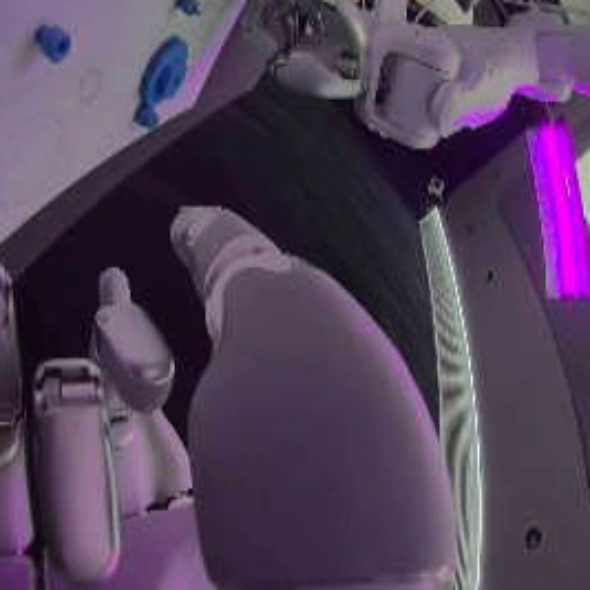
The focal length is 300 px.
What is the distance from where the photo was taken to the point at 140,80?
0.721 ft

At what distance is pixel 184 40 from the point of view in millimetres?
247

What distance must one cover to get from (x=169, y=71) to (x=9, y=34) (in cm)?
18.4

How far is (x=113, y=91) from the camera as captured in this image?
19.1 cm

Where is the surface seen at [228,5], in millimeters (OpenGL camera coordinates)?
(-53, 265, -279)

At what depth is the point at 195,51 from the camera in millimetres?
289

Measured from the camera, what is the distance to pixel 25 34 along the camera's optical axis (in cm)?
7.5

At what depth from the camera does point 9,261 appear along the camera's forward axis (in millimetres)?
172

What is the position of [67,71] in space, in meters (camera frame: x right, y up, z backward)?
(-0.125, 0.116, -0.126)

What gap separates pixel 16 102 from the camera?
3.85 inches

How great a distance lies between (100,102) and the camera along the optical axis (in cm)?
18.2

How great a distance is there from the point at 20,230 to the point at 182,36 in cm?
21.1

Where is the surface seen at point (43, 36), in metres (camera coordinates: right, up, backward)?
(-0.100, 0.099, -0.082)

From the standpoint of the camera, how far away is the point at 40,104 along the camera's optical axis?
0.119 meters

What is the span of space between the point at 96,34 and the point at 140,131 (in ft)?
0.557
